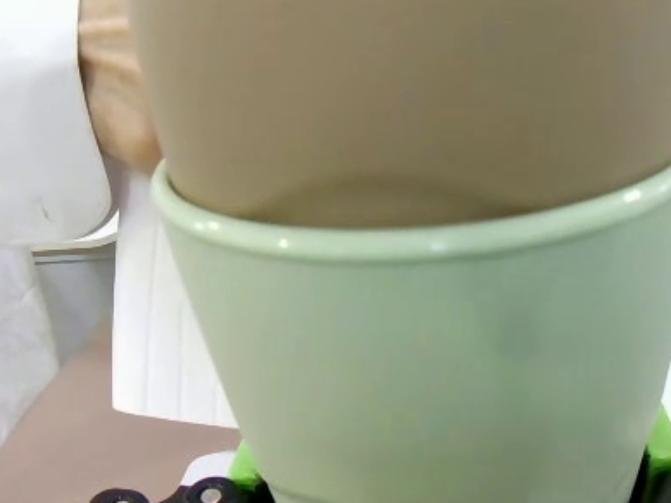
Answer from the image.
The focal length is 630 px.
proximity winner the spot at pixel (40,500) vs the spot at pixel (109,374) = spot at pixel (40,500)
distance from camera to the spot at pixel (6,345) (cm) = 57.1
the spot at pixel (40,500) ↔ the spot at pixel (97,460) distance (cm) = 6.6
